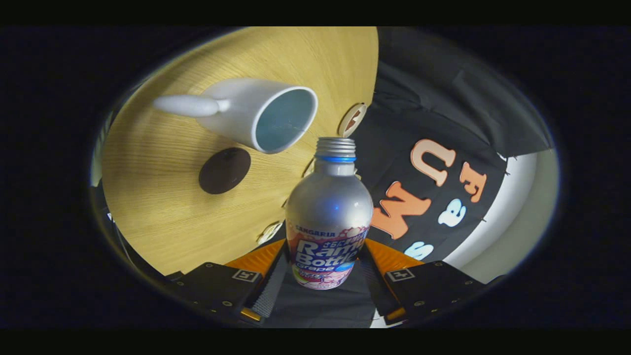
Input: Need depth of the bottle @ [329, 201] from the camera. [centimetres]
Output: 9.8 centimetres
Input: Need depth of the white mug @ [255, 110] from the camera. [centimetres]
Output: 9.7 centimetres
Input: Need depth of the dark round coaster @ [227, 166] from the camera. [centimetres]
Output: 21.6 centimetres
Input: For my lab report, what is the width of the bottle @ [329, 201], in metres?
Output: 0.062 metres
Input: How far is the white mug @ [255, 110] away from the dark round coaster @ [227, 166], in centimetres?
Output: 15.8 centimetres
